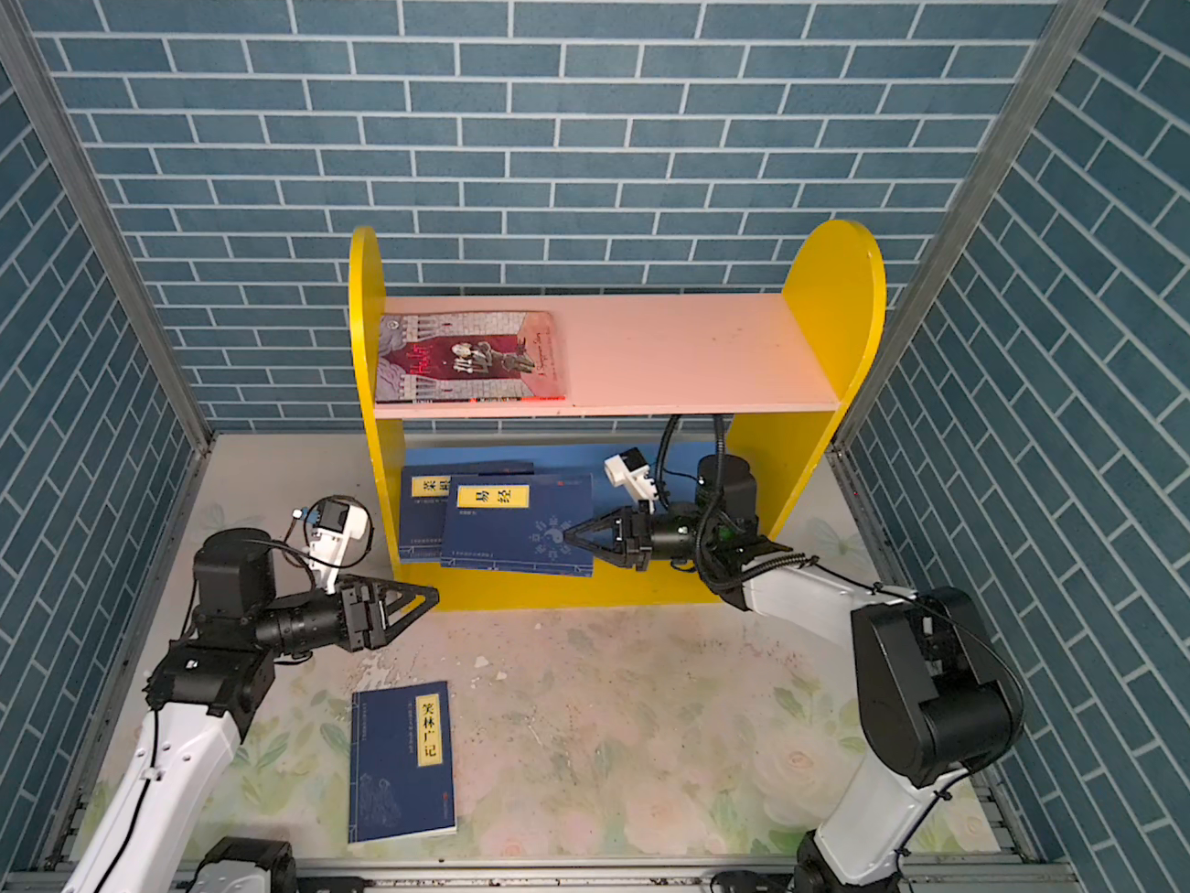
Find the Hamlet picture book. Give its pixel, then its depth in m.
(444, 357), 0.738 m
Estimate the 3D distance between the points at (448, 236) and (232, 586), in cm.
63.6
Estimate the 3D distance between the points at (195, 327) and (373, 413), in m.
0.599
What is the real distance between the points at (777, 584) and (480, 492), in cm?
37.5
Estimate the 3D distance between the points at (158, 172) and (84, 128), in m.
0.094
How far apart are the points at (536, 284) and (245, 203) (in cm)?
43.7
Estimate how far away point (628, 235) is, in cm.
98.9
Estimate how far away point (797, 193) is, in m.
0.943
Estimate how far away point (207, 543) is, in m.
0.595
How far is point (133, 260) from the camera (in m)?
1.020
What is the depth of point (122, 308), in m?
1.047
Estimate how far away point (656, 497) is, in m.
0.842
